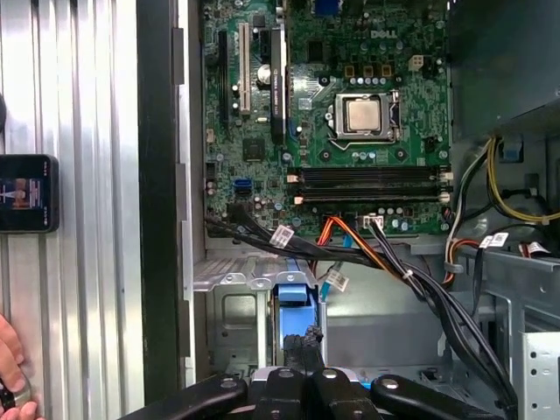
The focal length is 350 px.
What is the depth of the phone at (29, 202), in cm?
35.4
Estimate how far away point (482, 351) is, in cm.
25.5
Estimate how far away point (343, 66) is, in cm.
34.8
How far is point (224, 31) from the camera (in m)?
0.343
